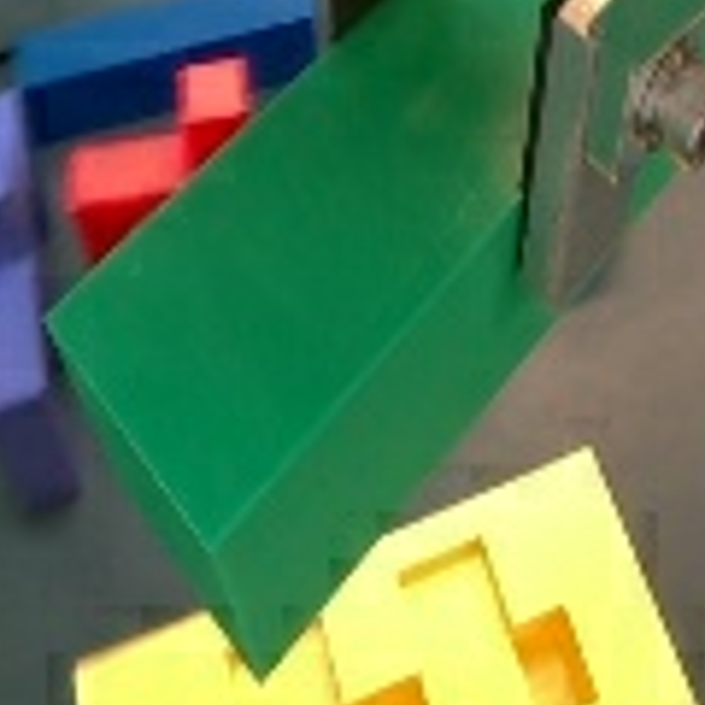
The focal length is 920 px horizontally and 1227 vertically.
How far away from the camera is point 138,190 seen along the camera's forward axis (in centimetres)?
46.8

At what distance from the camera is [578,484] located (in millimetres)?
400

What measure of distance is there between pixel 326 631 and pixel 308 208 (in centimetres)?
27.1

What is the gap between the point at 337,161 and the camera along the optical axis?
0.424 ft

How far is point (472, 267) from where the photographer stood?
0.406 ft

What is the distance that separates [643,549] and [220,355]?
372mm

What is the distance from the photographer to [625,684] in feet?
1.184

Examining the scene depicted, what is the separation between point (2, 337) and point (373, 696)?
0.688ft

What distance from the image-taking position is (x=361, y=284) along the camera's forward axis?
12.1cm

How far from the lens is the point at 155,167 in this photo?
18.71 inches

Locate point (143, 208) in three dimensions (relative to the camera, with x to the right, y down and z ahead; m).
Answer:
(-0.105, -0.055, 0.471)

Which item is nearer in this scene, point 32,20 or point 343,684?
point 343,684

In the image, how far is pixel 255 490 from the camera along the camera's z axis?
0.110m

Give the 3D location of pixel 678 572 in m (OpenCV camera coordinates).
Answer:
(0.158, 0.080, 0.437)

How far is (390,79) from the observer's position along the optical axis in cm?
13.6

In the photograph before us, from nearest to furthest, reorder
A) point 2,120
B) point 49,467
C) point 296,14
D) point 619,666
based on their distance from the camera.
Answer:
point 619,666
point 49,467
point 2,120
point 296,14

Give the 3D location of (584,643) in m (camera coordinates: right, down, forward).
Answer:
(0.094, 0.088, 0.369)

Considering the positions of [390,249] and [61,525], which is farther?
[61,525]

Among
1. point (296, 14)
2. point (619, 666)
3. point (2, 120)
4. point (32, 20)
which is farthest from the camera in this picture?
point (32, 20)

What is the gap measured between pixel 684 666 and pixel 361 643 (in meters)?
0.157

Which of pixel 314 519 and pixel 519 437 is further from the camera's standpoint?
pixel 519 437

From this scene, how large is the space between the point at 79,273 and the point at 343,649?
10.00 inches
